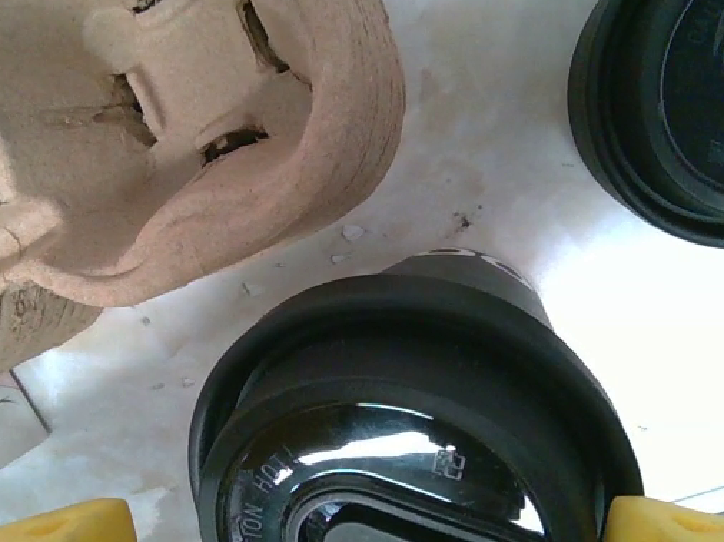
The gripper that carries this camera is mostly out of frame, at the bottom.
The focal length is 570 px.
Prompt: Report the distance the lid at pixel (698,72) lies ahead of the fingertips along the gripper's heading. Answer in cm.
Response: 7.2cm

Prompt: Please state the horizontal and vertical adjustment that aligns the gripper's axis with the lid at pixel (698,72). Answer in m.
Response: 0.077m right, 0.067m up

